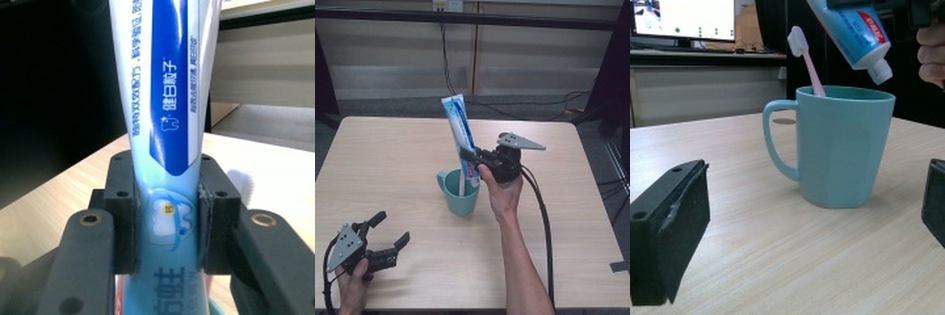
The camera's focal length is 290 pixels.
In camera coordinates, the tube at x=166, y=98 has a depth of 8 cm.
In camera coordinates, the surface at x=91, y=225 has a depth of 7 cm.
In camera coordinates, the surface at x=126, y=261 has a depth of 8 cm.
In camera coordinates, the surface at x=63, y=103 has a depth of 119 cm.
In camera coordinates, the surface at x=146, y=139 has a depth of 8 cm.
